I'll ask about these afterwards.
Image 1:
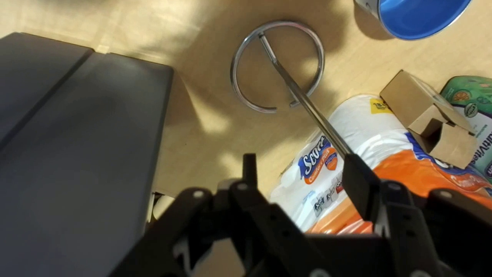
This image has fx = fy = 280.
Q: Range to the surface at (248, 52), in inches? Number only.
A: 15
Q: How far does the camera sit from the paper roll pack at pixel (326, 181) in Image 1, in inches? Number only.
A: 16
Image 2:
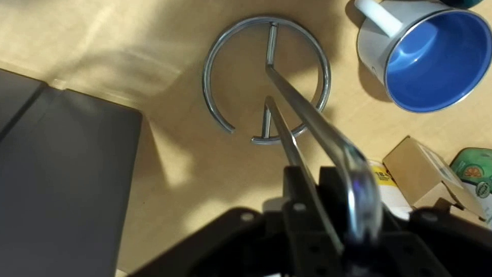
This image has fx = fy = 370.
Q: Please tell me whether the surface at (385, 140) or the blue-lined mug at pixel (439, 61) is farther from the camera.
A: surface at (385, 140)
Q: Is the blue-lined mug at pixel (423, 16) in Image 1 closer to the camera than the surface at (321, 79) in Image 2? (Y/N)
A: Y
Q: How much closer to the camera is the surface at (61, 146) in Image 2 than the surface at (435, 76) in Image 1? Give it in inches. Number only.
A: 5
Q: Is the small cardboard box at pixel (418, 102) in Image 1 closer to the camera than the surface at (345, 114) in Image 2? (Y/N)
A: Y
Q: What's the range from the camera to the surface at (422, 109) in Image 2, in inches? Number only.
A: 14
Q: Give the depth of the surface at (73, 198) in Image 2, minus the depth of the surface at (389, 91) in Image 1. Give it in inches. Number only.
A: -6
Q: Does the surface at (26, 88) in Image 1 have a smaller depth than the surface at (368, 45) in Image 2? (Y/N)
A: Y
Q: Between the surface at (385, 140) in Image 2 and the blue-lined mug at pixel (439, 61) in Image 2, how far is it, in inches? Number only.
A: 5
